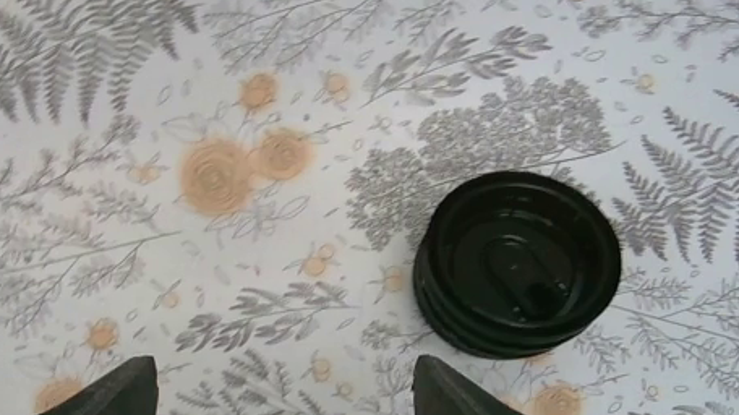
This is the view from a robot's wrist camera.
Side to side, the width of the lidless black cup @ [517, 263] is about 0.089 metres.
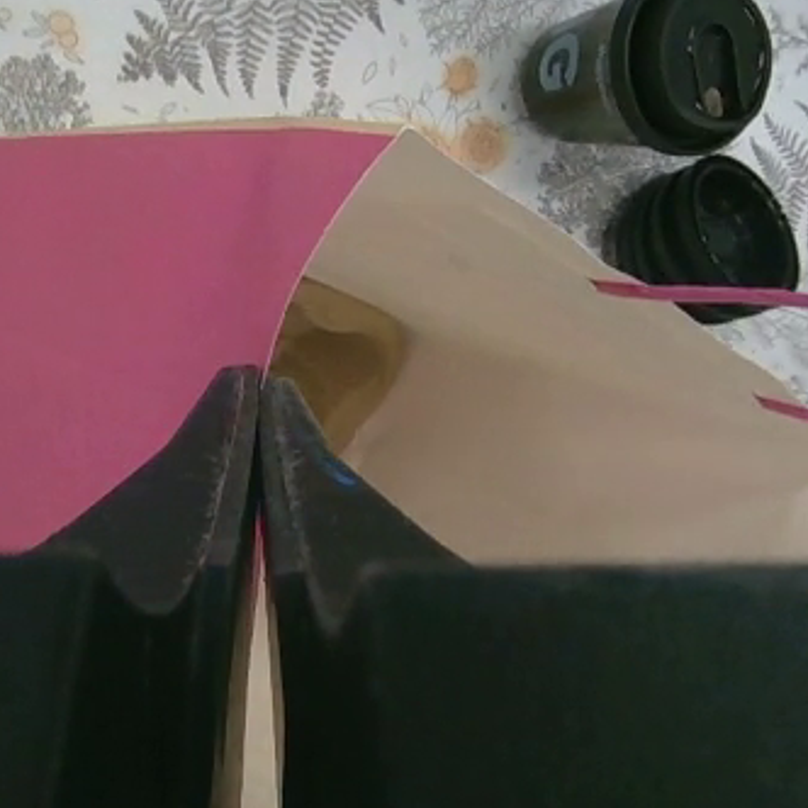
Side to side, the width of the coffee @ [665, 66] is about 0.078 metres.
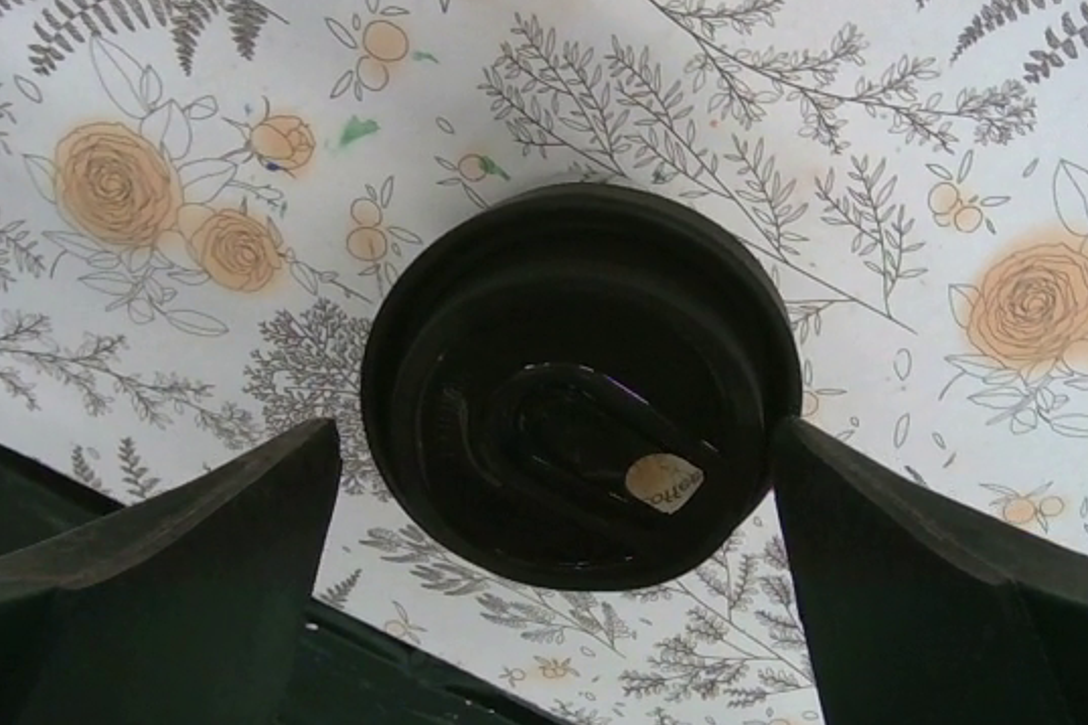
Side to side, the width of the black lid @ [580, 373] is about 0.080 metres.
